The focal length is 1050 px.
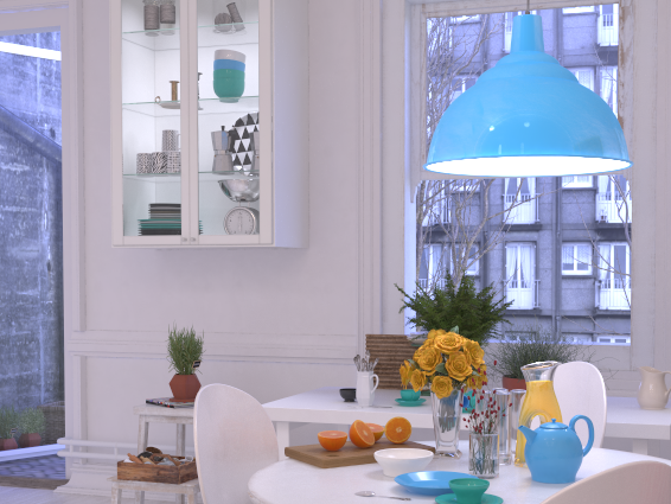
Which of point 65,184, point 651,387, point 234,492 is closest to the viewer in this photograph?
point 234,492

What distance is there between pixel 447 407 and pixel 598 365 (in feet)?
6.42

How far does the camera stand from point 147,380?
5.27 m

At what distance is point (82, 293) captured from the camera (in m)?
5.39

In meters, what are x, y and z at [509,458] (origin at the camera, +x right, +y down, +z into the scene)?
(0.45, 0.53, 2.67)

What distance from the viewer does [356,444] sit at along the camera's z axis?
9.15ft

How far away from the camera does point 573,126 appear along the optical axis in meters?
2.61

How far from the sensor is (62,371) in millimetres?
6445

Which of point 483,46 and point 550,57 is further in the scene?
point 483,46

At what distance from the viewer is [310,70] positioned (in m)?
4.99

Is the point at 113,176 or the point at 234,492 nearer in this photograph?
the point at 234,492

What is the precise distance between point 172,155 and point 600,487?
11.7 ft

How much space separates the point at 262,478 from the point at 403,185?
8.30 feet

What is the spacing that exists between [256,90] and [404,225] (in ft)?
2.96

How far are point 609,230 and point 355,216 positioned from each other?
3438mm

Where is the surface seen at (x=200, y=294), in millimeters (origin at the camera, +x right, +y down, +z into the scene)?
(-657, 211, 5177)

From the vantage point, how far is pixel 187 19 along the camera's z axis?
4.77 m

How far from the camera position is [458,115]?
2.73 metres

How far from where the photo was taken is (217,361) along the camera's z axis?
5140mm

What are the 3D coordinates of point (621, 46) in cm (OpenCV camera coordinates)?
(126, -90, 461)

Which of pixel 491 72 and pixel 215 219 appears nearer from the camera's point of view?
pixel 491 72

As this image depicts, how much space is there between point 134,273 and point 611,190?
3.93 m

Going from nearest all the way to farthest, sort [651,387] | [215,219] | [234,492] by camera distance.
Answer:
1. [234,492]
2. [651,387]
3. [215,219]
